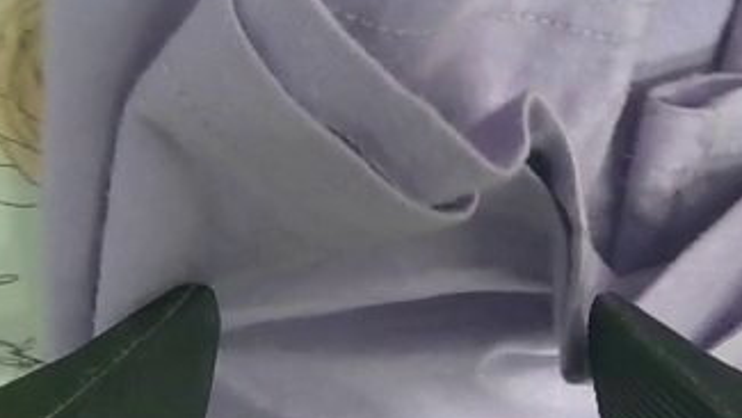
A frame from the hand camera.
With respect to the fingers, the crumpled folded sleeve at (466, 126) is located on the right.
The axial distance from the jaws to the crumpled folded sleeve at (466, 126) is 2 cm.
